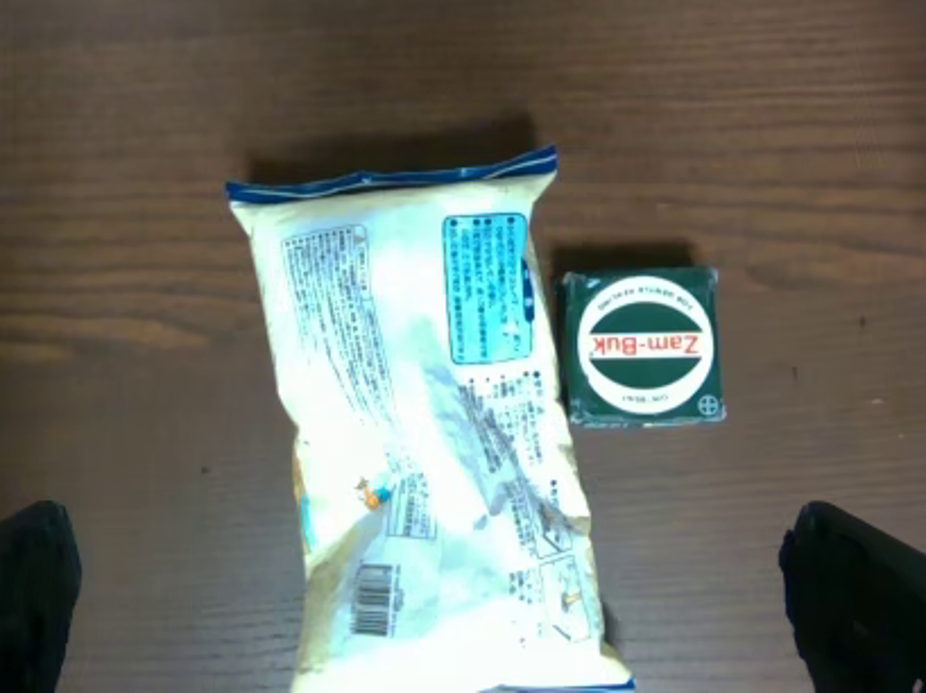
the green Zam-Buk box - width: 6.3cm.
